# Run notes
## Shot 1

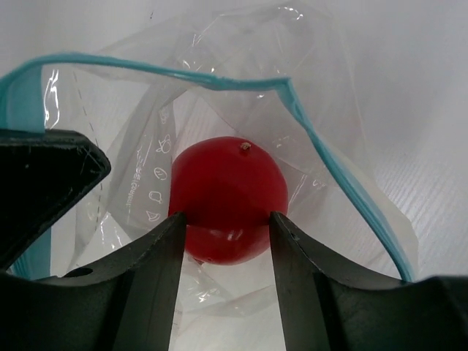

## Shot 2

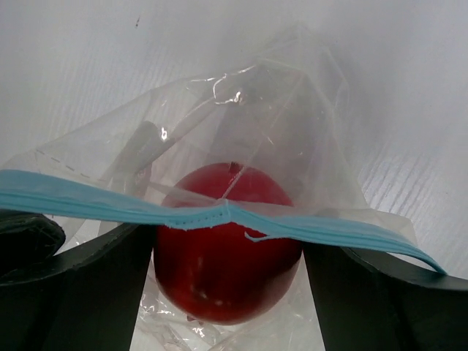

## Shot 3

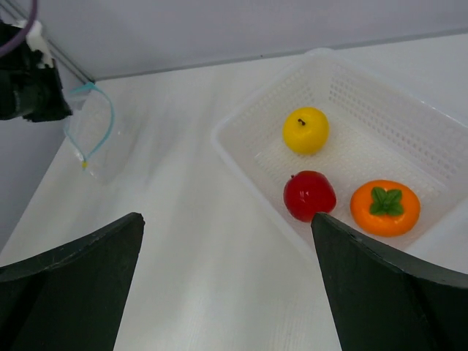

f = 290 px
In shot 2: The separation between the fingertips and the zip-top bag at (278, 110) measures 7 centimetres.
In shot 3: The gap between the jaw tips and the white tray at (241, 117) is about 38 centimetres.
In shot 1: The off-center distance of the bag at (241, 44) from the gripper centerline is 1 centimetre to the right.
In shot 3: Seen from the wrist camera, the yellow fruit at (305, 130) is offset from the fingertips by 12 centimetres to the right.
